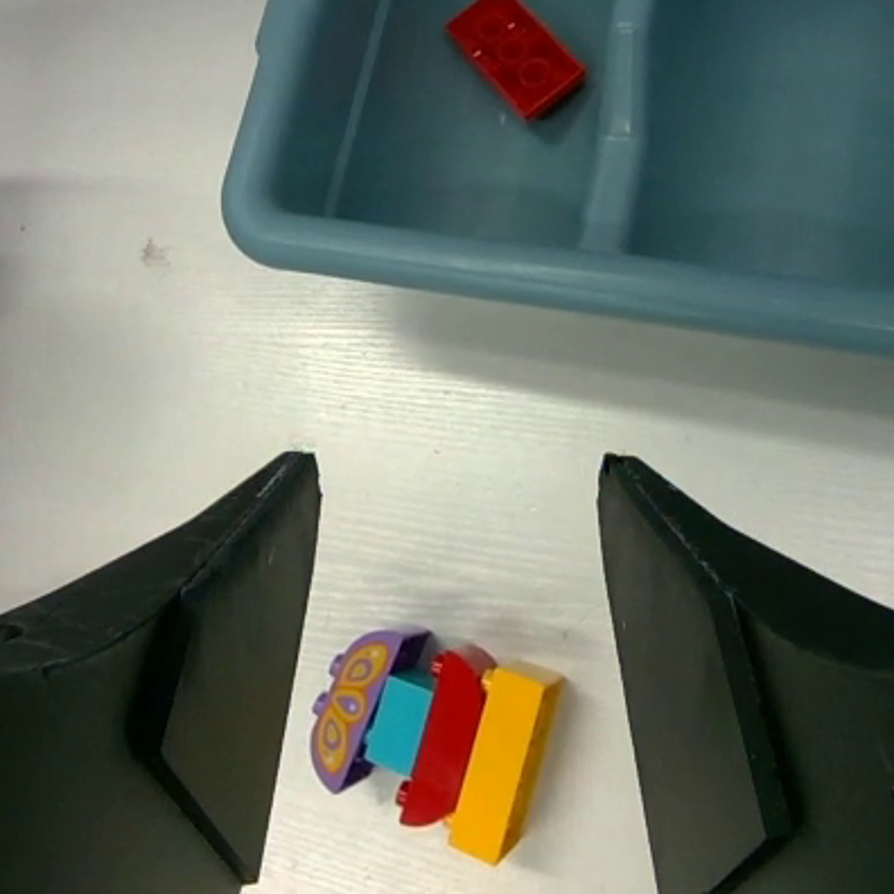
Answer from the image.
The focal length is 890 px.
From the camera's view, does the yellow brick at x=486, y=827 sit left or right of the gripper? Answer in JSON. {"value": "right"}
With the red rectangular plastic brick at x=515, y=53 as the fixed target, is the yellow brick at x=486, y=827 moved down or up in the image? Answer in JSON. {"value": "up"}
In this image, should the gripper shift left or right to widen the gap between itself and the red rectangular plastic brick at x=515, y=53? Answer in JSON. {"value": "left"}
